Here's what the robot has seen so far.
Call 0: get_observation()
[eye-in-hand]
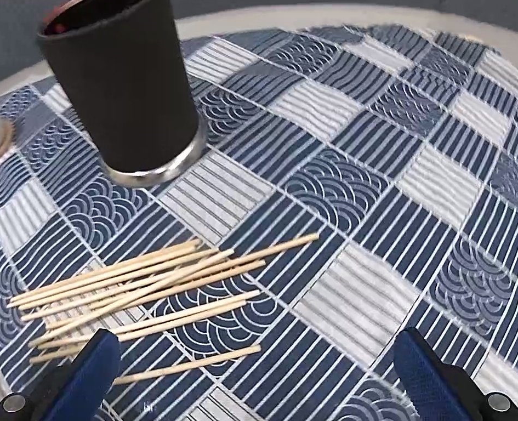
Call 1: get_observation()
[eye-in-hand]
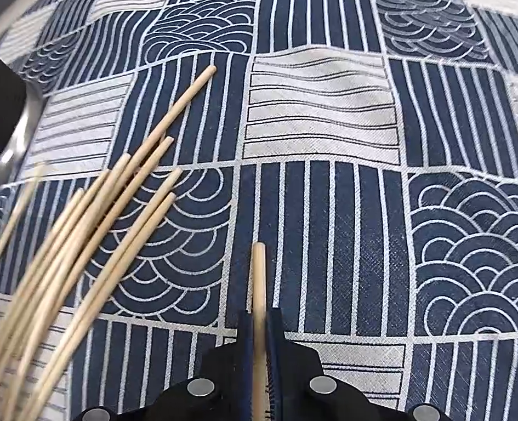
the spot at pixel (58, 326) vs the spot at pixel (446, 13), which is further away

the spot at pixel (446, 13)

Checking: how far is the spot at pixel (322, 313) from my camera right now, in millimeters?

about 125 mm

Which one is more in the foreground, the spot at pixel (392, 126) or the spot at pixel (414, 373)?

the spot at pixel (414, 373)

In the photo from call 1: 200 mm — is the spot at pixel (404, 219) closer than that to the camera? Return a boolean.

true

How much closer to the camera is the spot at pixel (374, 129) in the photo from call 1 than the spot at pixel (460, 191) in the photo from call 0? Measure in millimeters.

131 mm

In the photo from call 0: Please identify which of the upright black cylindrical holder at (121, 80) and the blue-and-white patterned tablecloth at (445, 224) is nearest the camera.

the upright black cylindrical holder

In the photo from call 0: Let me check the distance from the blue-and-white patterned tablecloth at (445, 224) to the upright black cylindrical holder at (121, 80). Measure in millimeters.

about 284 mm

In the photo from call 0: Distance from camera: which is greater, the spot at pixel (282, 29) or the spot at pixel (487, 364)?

the spot at pixel (282, 29)

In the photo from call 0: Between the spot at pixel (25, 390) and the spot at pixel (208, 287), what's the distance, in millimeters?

about 187 mm

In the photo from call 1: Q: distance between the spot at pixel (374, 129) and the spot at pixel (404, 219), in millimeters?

about 45 mm

